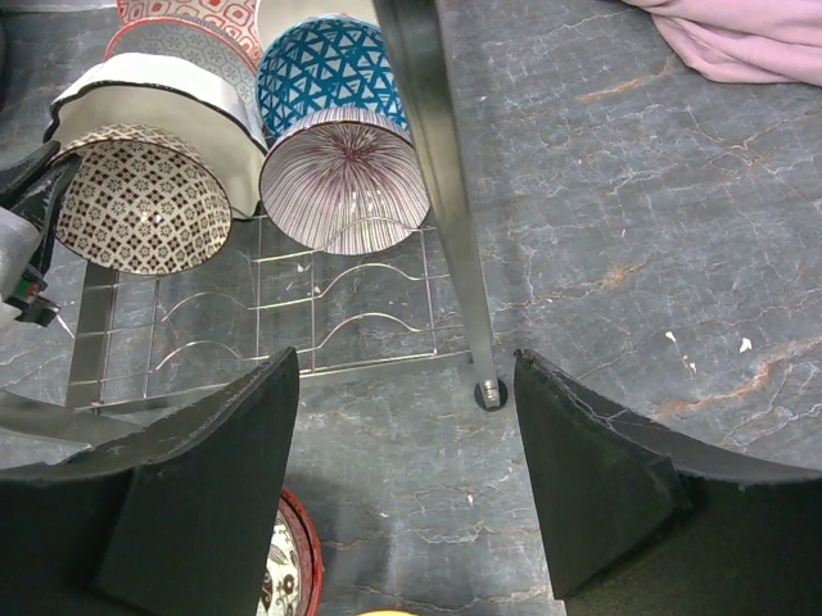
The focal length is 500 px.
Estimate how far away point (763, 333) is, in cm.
33.8
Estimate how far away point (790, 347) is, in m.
0.332
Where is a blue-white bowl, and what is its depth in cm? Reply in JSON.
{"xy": [326, 63], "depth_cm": 34.5}
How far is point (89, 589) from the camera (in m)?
0.057
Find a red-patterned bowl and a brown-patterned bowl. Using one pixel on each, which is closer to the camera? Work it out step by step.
Red-patterned bowl: pixel (292, 584), depth ≈ 25.9 cm
Brown-patterned bowl: pixel (147, 211), depth ≈ 33.9 cm
Depths: 25.9 < 33.9
Answer: red-patterned bowl
